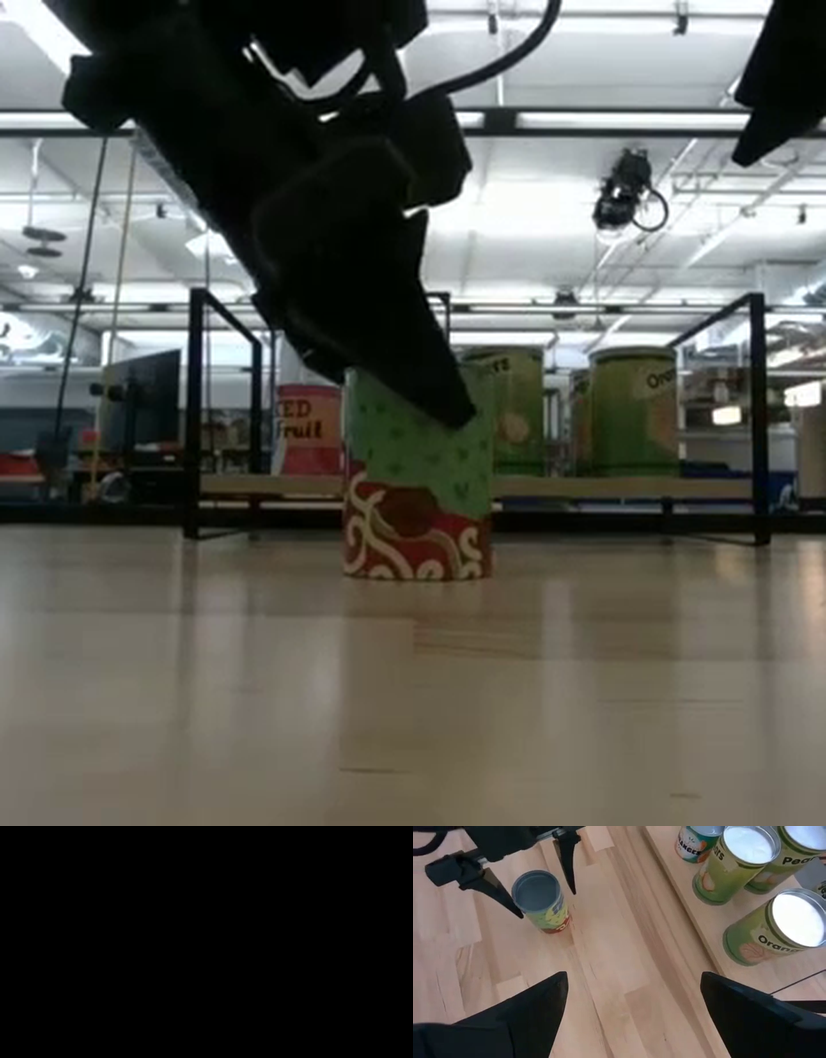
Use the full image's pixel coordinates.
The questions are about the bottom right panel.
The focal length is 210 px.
The z-distance from the camera to the spot at pixel (x=732, y=1001) is 83 mm.
The additional distance from the camera to the spot at pixel (x=559, y=879), beyond the shelf cans at (x=748, y=852), is 144 mm.
The spot at pixel (x=809, y=951) is at a depth of 315 mm.
From where the picture was taken, the spot at pixel (x=595, y=914) is about 365 mm away.
The estimated depth of the spot at pixel (x=432, y=990) from the camera is 317 mm.
